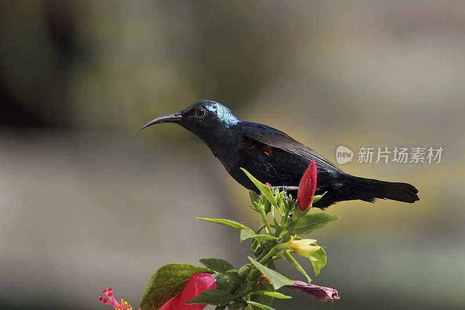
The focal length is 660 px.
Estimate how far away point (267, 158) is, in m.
0.243
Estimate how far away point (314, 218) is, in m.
0.164
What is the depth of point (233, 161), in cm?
24.6
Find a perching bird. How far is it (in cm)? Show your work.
Pixel: (275, 156)
Edge pixels: (159, 116), (410, 202)
Span in pixels = √((410 - 159)² + (202 - 116)²) = 265 px
Physical span ≈ 9.9 cm
Distance from the camera = focal length × physical span / span in pixels = 660 × 9.9 / 265 = 24.7 cm
